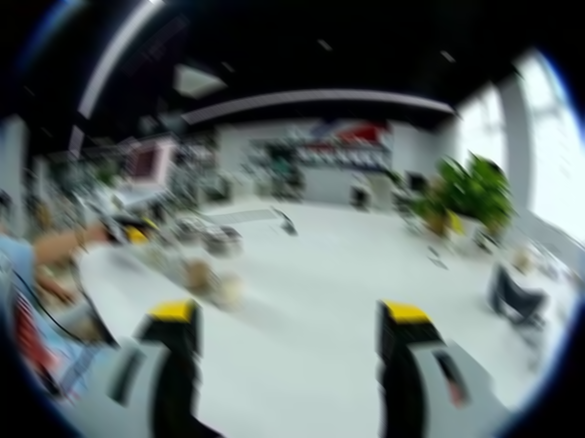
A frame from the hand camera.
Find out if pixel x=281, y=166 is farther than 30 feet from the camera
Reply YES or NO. NO
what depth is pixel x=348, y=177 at 4.9 feet
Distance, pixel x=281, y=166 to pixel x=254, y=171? 4.7 feet
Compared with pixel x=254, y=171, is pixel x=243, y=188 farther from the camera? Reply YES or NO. NO
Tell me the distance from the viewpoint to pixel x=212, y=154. 17.6 feet
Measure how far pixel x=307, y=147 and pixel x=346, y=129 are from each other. 4.0 feet
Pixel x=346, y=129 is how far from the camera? 15.4 feet
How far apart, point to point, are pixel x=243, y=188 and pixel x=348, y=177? 8.3 feet
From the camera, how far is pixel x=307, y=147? 16.9 feet
